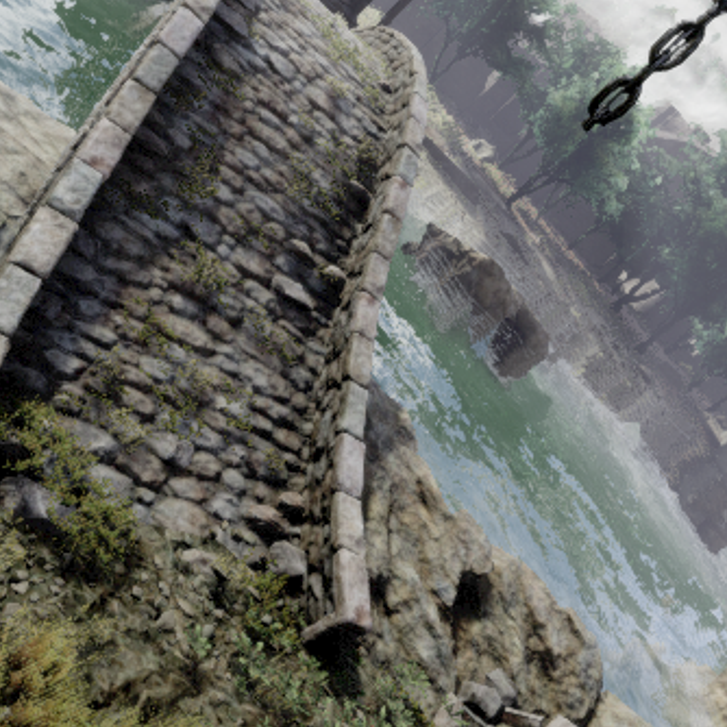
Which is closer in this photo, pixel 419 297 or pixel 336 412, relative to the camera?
pixel 336 412

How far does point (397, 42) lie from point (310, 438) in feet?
30.0

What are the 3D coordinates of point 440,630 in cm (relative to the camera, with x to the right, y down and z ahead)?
(93, 303, 858)

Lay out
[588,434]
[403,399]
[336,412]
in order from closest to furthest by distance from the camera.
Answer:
[336,412]
[403,399]
[588,434]

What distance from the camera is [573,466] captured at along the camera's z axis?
23809 millimetres

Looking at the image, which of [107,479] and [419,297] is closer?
[107,479]

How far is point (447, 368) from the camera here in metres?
19.5

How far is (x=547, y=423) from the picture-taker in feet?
80.4

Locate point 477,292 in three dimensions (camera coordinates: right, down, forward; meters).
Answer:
(3.55, -2.26, 21.10)

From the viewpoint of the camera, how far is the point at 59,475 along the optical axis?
5717 millimetres

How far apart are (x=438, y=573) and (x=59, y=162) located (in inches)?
268

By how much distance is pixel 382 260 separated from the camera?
9.60 m

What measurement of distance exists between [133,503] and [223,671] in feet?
5.27

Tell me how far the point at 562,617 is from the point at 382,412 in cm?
392

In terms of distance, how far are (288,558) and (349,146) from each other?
6336mm

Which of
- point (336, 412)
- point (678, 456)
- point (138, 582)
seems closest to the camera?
point (138, 582)

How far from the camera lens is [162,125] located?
839cm

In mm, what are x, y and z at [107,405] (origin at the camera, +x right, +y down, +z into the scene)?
(-2359, 343, 6750)

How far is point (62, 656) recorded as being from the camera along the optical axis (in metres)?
4.56

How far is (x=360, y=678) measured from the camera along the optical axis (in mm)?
7166

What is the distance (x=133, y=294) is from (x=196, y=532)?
8.35 ft

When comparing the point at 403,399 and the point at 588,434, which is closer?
the point at 403,399

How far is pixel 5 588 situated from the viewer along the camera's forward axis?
16.2ft
